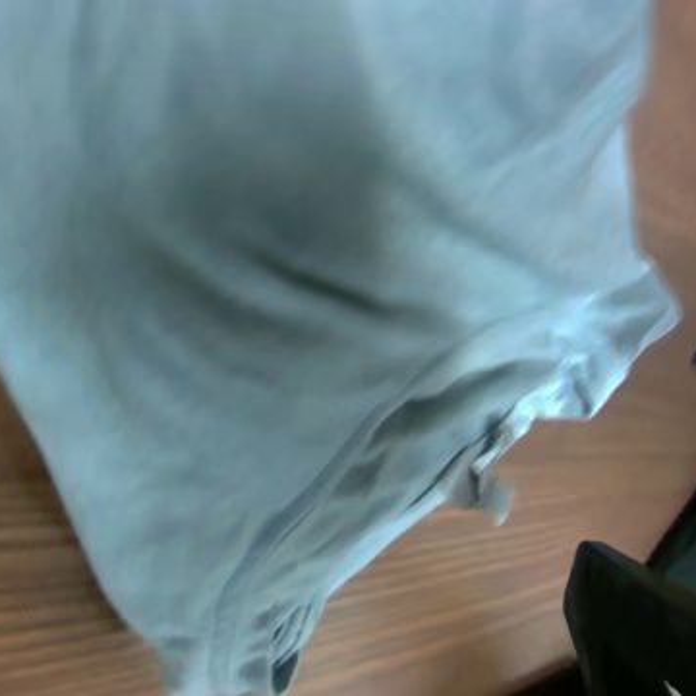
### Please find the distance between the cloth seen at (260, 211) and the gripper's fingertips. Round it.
9 cm

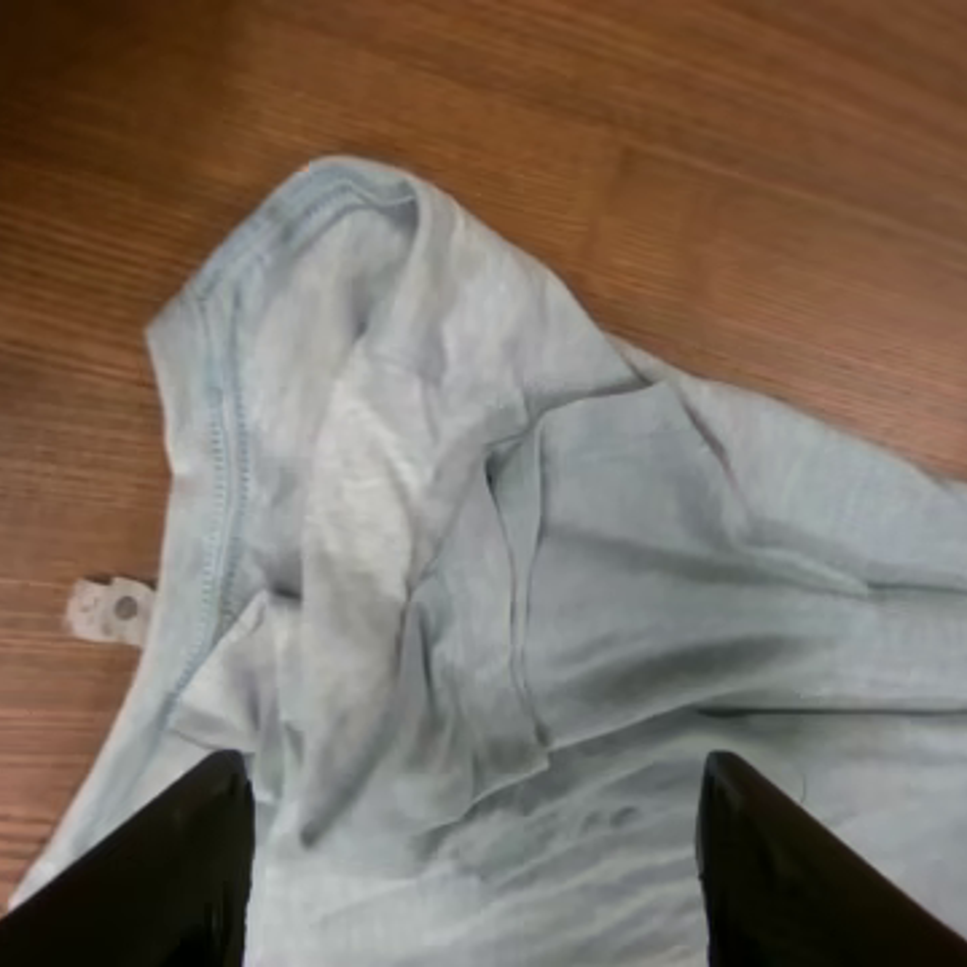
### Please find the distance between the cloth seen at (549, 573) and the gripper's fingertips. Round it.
18 cm

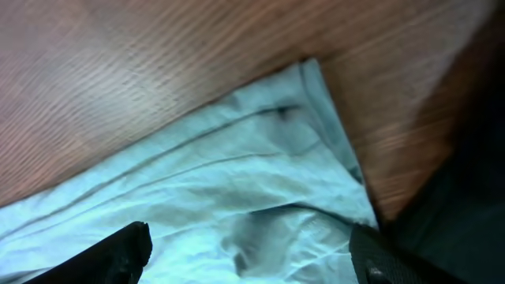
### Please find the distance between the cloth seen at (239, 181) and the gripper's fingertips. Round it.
7 cm

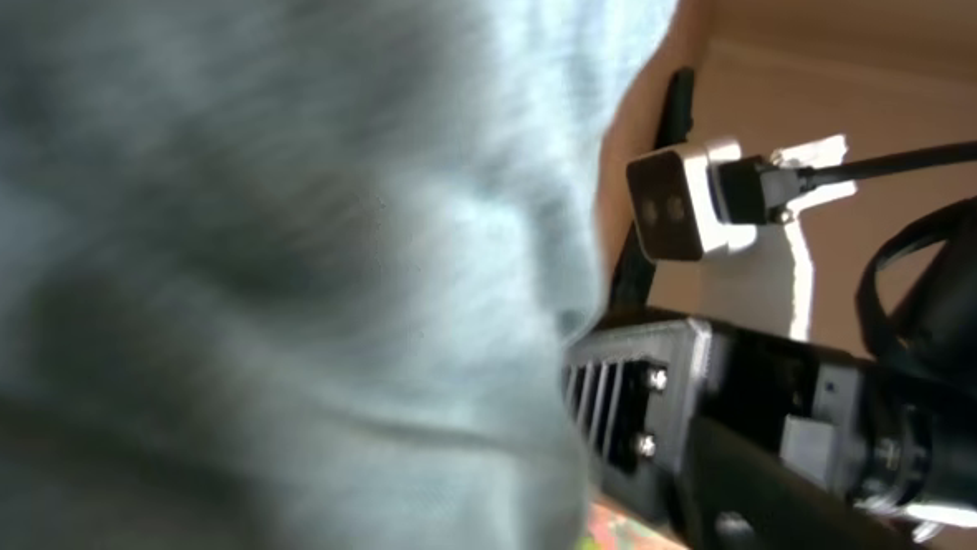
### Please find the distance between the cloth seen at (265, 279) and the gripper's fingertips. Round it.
4 cm

